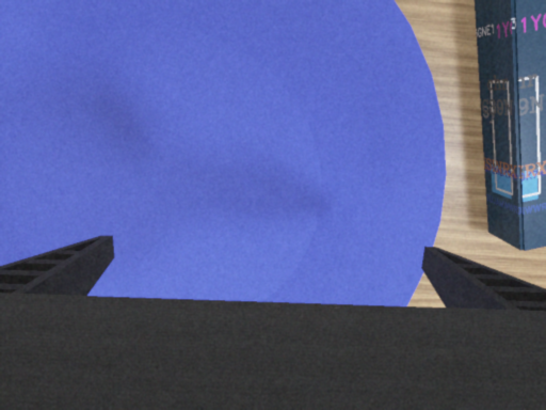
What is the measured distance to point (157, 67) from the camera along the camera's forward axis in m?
0.147

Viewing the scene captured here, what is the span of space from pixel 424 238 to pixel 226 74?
98mm

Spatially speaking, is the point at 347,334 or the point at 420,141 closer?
the point at 347,334

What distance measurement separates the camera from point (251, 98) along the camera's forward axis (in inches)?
5.98

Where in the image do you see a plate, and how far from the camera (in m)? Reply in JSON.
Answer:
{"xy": [223, 145], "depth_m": 0.156}

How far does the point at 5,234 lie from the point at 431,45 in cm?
17.8

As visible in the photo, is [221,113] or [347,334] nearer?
[347,334]

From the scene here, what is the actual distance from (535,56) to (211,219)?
0.419 ft

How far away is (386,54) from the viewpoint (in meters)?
0.142

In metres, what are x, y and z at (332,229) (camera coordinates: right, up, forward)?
(0.024, -0.010, 0.165)

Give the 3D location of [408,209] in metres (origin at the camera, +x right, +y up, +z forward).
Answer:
(0.052, -0.002, 0.158)

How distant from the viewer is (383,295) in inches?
6.54

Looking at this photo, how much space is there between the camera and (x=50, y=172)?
0.505ft

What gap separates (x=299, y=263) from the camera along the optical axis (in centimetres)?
17.0

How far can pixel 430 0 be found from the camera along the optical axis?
0.151 metres

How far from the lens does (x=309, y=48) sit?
14.4cm

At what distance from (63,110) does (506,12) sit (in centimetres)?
15.7

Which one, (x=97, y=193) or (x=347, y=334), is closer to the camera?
(x=347, y=334)
